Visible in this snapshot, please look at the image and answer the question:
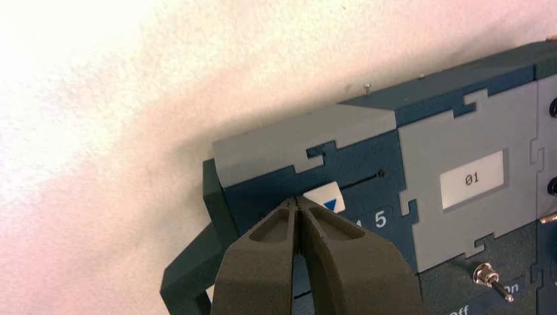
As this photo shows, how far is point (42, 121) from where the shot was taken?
189mm

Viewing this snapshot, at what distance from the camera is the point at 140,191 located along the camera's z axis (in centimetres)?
21.4

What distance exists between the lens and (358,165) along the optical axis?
0.509 feet

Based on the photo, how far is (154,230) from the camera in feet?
0.73

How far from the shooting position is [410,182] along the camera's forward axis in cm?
16.7

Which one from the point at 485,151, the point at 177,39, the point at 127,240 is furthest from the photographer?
the point at 127,240

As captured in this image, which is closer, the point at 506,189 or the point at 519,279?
the point at 506,189

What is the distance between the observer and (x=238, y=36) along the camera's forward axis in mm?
207

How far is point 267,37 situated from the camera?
212 mm

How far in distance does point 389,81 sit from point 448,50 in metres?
0.06

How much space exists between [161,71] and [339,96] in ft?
0.46

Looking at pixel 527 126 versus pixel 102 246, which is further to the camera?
pixel 102 246

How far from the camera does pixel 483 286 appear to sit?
7.99 inches

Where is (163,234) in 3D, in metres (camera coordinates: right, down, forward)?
(-0.091, 0.061, 0.225)

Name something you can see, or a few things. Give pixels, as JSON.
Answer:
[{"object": "top slider", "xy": [323, 199]}]

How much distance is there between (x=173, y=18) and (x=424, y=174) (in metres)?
0.19

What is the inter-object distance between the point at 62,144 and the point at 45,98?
1.24 inches

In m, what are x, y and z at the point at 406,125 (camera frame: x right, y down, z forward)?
(0.072, -0.019, 0.158)
